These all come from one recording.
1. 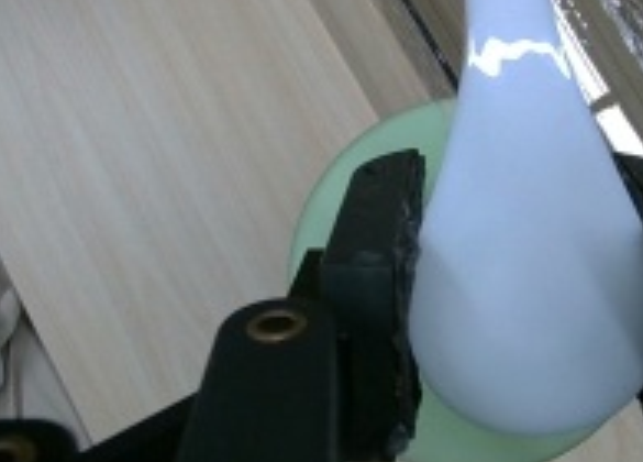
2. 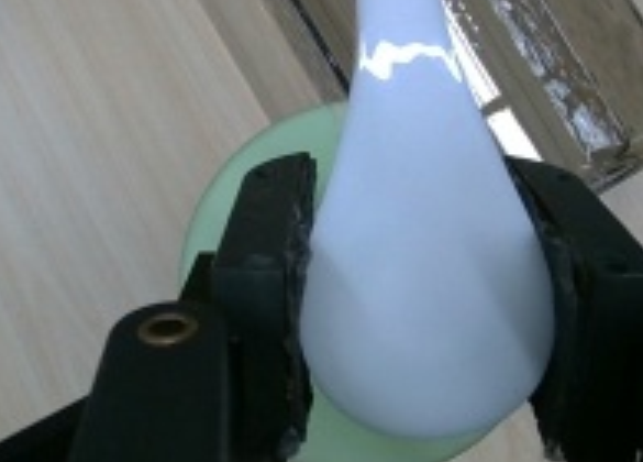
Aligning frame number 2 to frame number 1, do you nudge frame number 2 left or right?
right
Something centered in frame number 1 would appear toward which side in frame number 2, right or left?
left
